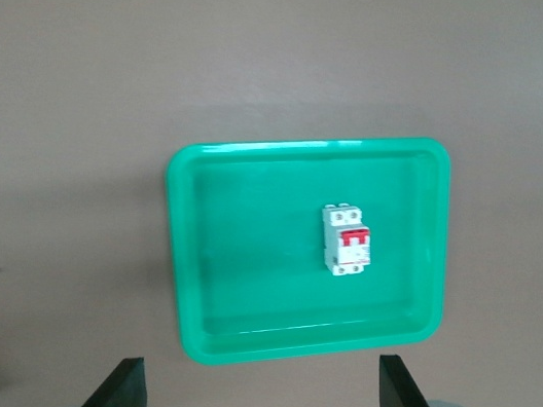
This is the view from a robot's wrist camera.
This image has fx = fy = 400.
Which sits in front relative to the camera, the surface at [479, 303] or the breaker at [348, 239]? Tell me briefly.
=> Pretty sure it's the breaker at [348, 239].
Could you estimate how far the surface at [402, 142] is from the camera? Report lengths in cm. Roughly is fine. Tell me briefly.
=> 46 cm from the camera.
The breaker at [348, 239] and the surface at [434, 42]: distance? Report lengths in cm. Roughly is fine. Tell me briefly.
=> Roughly 26 cm in a straight line.
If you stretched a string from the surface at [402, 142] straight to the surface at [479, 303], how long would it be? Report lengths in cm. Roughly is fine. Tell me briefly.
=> Close to 27 cm.
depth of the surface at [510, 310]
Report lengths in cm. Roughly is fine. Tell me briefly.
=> Close to 55 cm.
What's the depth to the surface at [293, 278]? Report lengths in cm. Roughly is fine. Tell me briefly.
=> Roughly 50 cm.
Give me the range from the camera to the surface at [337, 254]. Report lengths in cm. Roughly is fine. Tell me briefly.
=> Approximately 44 cm.
